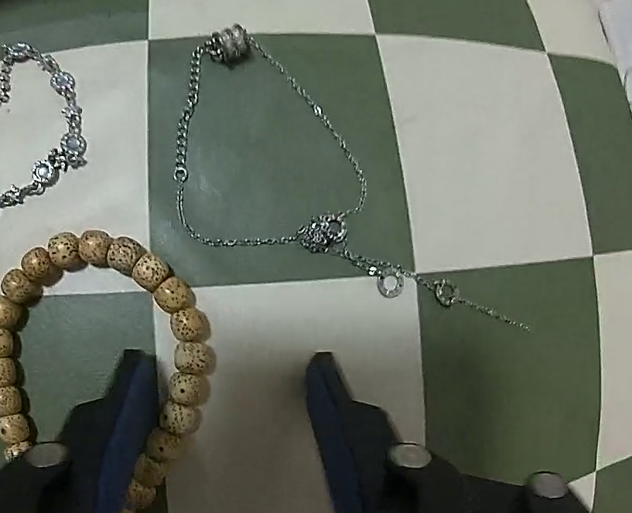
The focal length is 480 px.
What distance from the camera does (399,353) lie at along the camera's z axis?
134 millimetres

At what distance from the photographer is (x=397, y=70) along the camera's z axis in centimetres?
14.7

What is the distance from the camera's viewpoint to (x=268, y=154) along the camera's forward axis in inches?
5.30

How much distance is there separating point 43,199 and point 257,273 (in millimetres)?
66

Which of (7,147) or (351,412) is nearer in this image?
(351,412)

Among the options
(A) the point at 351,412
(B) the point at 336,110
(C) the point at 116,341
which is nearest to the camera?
(A) the point at 351,412

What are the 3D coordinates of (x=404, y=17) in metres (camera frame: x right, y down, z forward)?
(0.034, -0.083, 0.151)

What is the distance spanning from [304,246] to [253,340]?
0.029 meters

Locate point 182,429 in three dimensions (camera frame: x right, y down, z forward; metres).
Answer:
(-0.034, 0.046, 0.117)

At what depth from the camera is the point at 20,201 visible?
11.9 cm

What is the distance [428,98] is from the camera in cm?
14.7

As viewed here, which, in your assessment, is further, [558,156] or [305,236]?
[558,156]

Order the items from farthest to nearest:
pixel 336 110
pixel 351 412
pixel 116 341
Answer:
1. pixel 336 110
2. pixel 116 341
3. pixel 351 412

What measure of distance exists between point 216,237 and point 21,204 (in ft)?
0.195

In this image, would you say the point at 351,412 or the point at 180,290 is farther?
the point at 180,290

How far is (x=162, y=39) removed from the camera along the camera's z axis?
0.438ft

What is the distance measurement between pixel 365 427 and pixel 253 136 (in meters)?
0.086

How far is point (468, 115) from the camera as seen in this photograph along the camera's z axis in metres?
0.150

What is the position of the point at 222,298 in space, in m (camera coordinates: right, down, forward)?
(-0.025, 0.011, 0.127)

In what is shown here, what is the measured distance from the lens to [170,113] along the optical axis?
131mm

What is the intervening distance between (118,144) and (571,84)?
0.168m

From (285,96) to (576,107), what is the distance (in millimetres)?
116

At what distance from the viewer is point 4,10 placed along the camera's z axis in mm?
125
